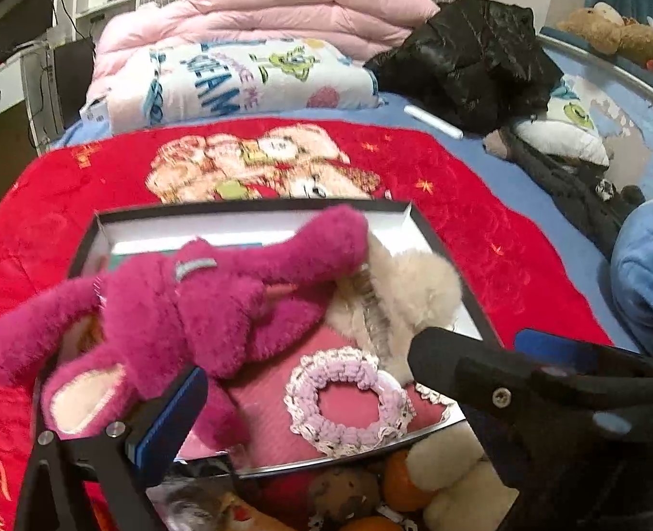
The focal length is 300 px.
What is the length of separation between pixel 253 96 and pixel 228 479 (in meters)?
0.591

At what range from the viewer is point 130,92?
0.383 metres

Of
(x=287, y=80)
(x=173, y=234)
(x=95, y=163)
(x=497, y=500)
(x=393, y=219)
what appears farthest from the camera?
(x=287, y=80)

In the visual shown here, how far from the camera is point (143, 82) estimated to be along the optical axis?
1.278ft

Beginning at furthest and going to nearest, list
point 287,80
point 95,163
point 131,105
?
1. point 287,80
2. point 131,105
3. point 95,163

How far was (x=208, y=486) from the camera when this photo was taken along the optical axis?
0.093 meters

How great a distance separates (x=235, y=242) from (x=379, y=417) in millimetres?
179

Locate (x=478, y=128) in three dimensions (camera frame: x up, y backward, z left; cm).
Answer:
(36.4, -64.0, -39.6)

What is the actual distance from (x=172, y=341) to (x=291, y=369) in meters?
0.081

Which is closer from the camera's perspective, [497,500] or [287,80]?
[497,500]

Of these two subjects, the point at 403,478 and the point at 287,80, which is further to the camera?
the point at 287,80

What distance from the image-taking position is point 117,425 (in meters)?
0.060

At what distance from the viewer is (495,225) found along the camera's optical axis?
33.3cm

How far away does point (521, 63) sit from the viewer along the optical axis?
0.579 m

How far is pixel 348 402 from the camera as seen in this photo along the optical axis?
16.8 cm

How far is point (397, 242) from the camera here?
0.282m

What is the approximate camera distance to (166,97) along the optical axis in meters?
0.417

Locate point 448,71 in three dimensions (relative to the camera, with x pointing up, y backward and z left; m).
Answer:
(0.467, -0.548, -0.286)

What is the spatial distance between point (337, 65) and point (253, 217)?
0.539 m

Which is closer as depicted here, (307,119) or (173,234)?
(173,234)

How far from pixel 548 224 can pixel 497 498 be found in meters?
0.501

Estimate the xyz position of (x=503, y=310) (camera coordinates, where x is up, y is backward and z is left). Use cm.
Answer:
(-4.2, -24.4, -16.9)

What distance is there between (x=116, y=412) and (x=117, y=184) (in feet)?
0.997
